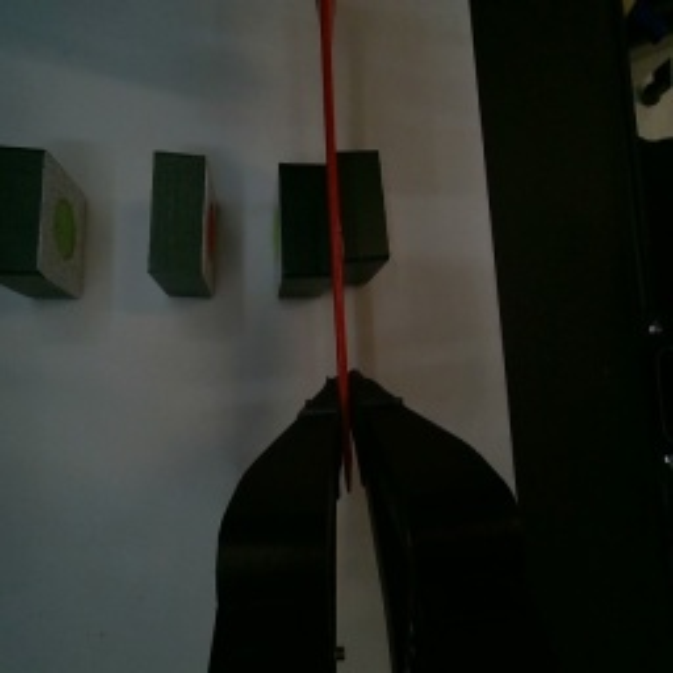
Operator: What is the direct line distance between the white board seen at (159,448) and the spot at pixel (124,116)? [inches]
Robot: 4.5 in
Operator: Depth reading at the white board seen at (159,448)? [inches]
Robot: 6.8 in
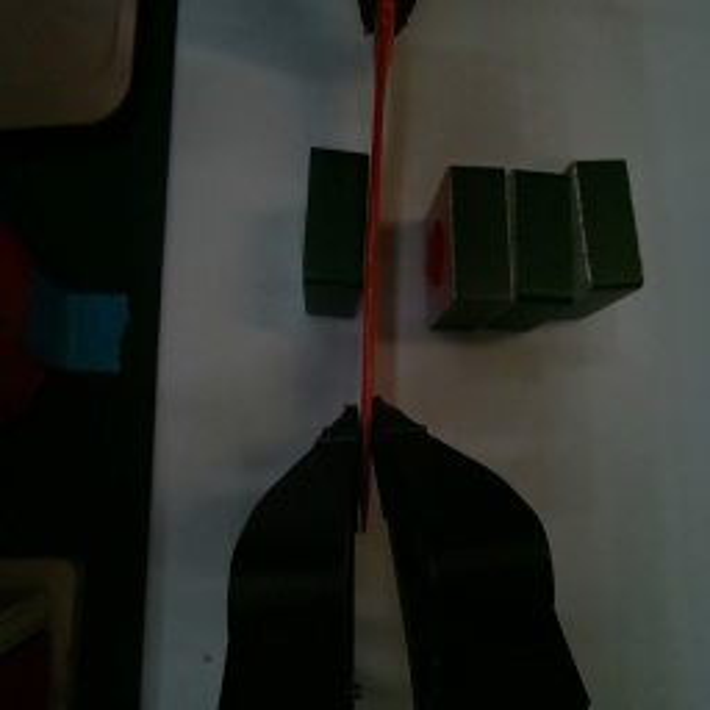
Operator: What is the direct line distance between the spot at pixel (439,564) and the white board seen at (237,361)? [inches]
Robot: 4.4 in
Operator: Depth reading at the white board seen at (237,361)? [inches]
Robot: 6.4 in
